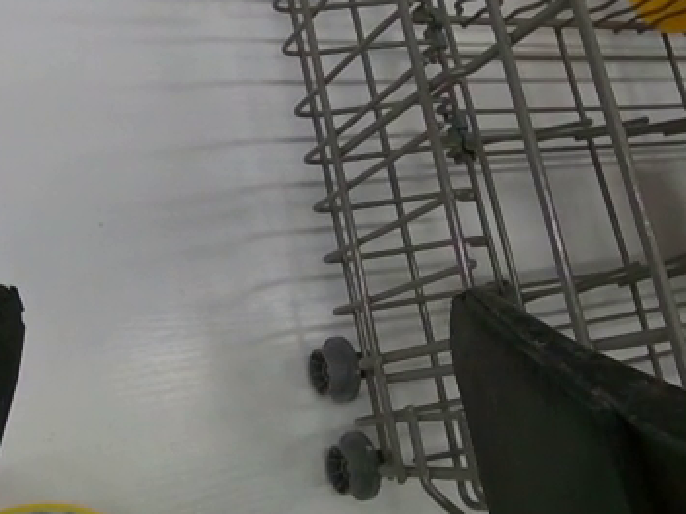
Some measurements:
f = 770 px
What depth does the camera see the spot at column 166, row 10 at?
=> As far as I can tell, the spot at column 166, row 10 is 45.0 centimetres from the camera.
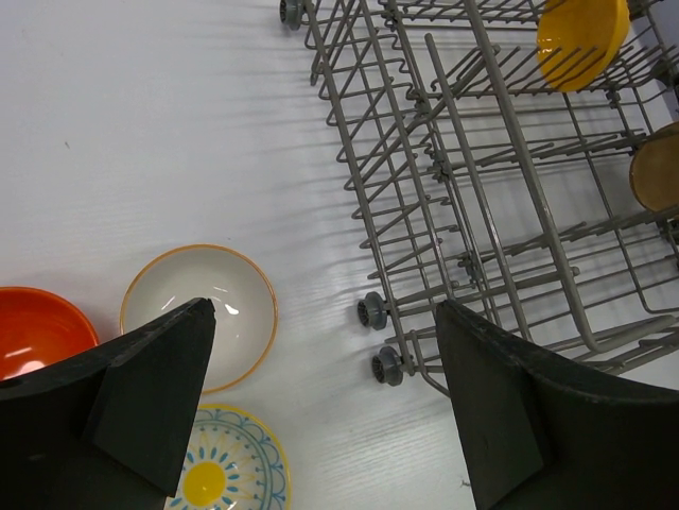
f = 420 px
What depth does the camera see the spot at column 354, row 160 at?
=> As far as I can tell, the spot at column 354, row 160 is 39.5 centimetres from the camera.
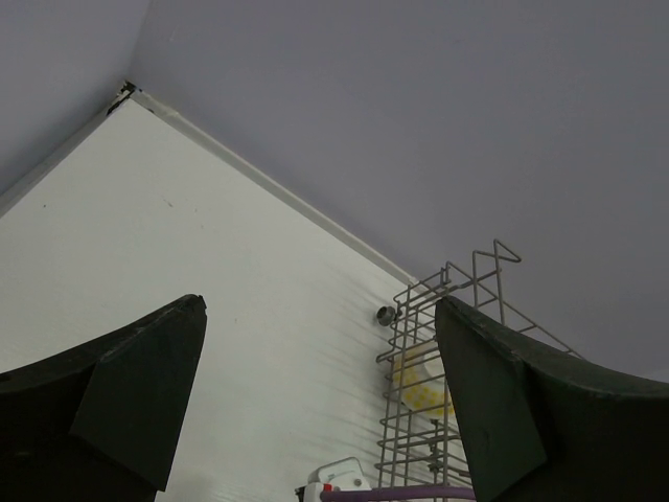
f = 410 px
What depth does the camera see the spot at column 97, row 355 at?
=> As far as I can tell, the spot at column 97, row 355 is 8.9 centimetres from the camera.
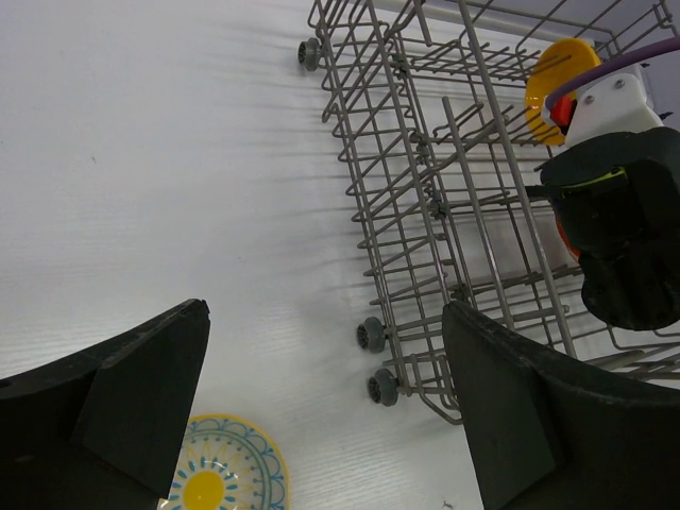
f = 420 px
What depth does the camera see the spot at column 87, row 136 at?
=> As far as I can tell, the spot at column 87, row 136 is 38.1 centimetres from the camera.
